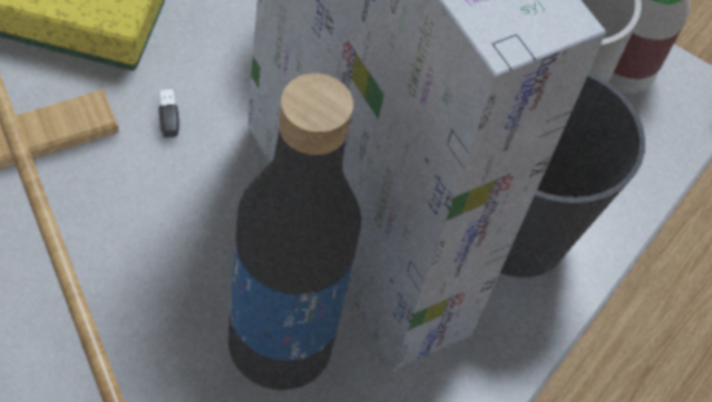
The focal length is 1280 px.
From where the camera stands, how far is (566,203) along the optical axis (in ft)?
2.212

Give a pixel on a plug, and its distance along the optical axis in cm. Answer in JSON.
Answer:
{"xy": [169, 115], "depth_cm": 79.0}

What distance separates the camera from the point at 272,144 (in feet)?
2.536

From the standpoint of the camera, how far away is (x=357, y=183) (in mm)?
670

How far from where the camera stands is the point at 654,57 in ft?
2.700

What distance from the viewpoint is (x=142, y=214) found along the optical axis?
0.762 meters

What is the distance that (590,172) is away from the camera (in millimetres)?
753

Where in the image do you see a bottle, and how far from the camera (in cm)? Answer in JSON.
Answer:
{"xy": [655, 20], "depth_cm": 79.5}

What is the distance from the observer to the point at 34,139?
767 mm

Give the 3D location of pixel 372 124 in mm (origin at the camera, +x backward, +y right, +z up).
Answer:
(-622, 8, 37)

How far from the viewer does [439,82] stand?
0.542 m

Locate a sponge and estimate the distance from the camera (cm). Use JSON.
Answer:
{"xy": [76, 0], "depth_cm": 80.0}
